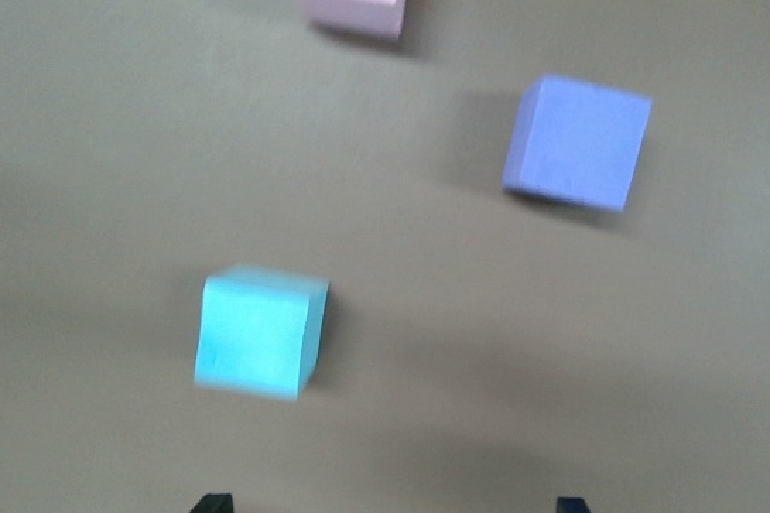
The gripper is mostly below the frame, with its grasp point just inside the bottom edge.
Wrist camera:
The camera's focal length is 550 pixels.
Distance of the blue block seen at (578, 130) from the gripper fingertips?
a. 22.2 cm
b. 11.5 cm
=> a
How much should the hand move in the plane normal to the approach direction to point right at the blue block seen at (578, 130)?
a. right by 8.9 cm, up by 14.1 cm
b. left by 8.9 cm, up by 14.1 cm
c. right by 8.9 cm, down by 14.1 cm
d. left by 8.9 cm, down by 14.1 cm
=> a
